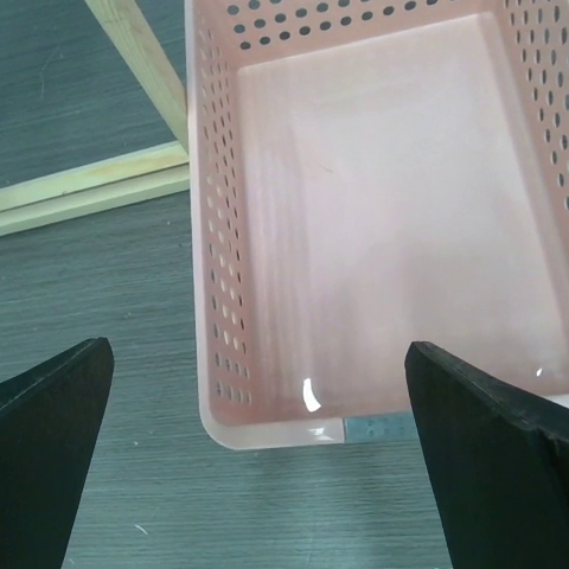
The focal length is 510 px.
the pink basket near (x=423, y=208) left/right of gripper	right
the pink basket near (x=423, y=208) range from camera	0.328m
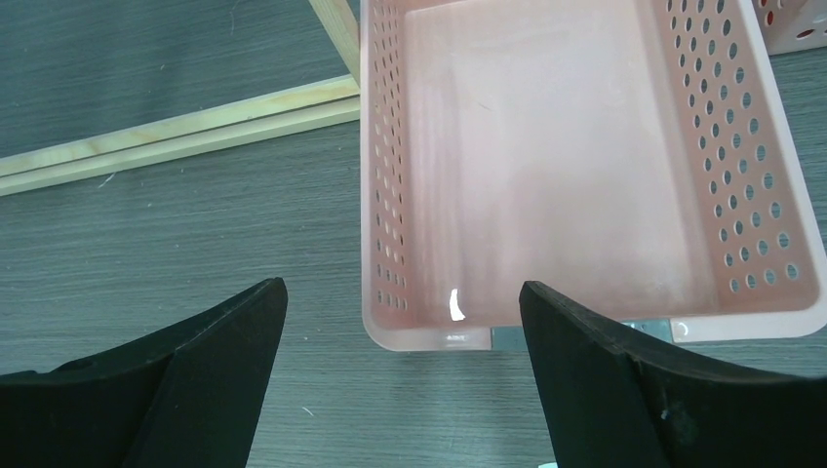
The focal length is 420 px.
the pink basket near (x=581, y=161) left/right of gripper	right
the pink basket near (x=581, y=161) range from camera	0.296m
